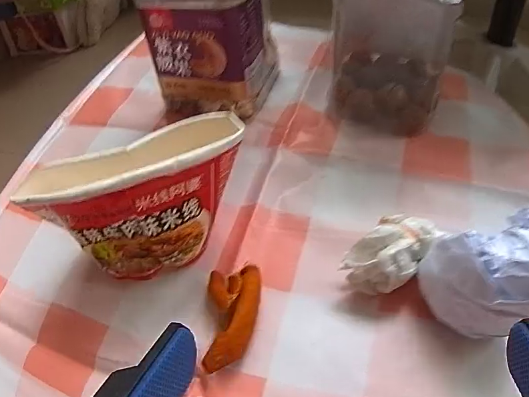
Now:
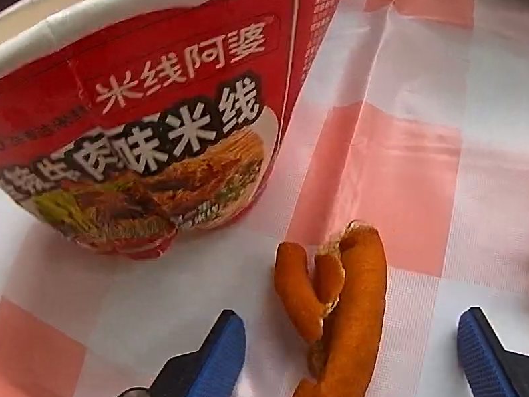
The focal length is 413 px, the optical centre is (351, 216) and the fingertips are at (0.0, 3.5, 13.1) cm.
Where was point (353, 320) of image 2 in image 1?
[243, 304]
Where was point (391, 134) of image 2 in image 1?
[271, 220]
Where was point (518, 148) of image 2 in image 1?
[344, 226]
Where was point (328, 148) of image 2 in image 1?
[239, 224]
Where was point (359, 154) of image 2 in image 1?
[253, 230]
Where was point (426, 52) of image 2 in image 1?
[298, 172]
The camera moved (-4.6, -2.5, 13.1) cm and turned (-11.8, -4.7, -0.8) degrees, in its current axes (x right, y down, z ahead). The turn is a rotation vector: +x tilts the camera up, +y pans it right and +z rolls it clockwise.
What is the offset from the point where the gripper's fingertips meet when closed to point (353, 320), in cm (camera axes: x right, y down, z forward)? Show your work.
Match in image 1: (243, 304)
Lens distortion: small
Corrected for the turn = (243, 304) rotated by (11.8, 4.7, 0.8) degrees = (280, 216)
Parallax in y = 216 - 320 = -104 px
Pixels from centre = 216 - 216 = 0 px
Depth = (focal length * move down - pixels from centre * move ahead) / parallax = (413 * (-2.5) - 0 * 13.1) / (-104) = (-1032.5 - 0) / (-104) = -1032.5 / (-104) = 9.9 cm
Right of the camera = (x - centre x) * depth / focal length = (353 - 351) * 9.9 / 413 = 0.0 cm
Down from the camera = (y - centre y) * depth / focal length = (320 - 216) * 9.9 / 413 = 2.5 cm
Offset = (right, down, depth) - fingertips = (0.0, 2.5, 9.9) - (0.0, 3.5, 13.1) = (0.0, -1.0, -3.2) cm
Between the fingers? maybe
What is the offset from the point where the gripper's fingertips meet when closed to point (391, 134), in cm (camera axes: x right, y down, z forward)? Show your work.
Match in image 1: (271, 220)
Lens distortion: small
Corrected for the turn = (271, 220) rotated by (11.8, 4.7, 0.8) degrees = (305, 133)
Parallax in x = 305 - 391 = -86 px
Pixels from centre = 305 - 351 = -46 px
Depth = (focal length * move right - pixels from centre * move ahead) / parallax = (413 * (-4.6) - (-46) * 13.1) / (-86) = (-1899.8 - (-602.6)) / (-86) = -1297.2 / (-86) = 15.1 cm
Right of the camera = (x - centre x) * depth / focal length = (391 - 351) * 15.1 / 413 = 1.5 cm
Down from the camera = (y - centre y) * depth / focal length = (134 - 216) * 15.1 / 413 = -3.0 cm
Offset = (right, down, depth) - fingertips = (1.5, -3.0, 15.1) - (0.0, 3.5, 13.1) = (1.5, -6.5, 2.0) cm
Between the fingers? no
